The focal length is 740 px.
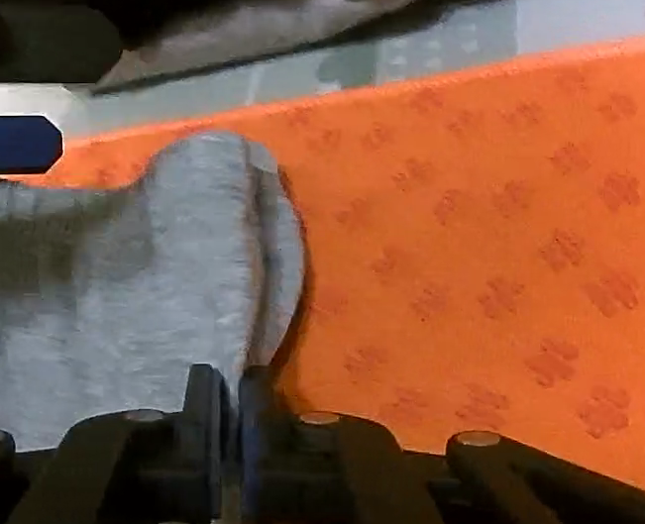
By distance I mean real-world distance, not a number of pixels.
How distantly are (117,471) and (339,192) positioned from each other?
14.2 cm

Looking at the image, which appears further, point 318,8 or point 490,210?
point 318,8

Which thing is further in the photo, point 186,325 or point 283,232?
point 283,232

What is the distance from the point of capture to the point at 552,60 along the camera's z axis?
8.18 inches

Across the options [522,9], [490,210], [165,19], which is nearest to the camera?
[490,210]

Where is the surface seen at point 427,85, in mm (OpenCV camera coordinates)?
(33, -54, 223)

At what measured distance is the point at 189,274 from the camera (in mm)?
167

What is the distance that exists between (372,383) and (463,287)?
0.03m

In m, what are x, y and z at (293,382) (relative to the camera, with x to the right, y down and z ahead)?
(-0.007, 0.030, 0.183)

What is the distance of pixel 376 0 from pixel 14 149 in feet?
0.40

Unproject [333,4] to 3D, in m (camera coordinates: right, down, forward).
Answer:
(0.005, -0.085, 0.236)

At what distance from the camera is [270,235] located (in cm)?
19.7

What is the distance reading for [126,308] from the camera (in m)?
0.17

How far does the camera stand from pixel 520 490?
7.9cm

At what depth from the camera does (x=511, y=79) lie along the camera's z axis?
211 mm

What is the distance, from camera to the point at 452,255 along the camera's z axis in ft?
0.61

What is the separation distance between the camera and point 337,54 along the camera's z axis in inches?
9.87

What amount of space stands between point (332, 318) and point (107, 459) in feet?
0.36

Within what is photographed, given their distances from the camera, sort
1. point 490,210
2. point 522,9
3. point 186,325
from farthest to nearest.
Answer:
point 522,9, point 490,210, point 186,325

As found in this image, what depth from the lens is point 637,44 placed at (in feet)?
0.65

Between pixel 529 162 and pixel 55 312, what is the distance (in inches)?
5.10

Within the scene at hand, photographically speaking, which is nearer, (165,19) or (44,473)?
(44,473)

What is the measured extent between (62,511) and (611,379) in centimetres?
12.2
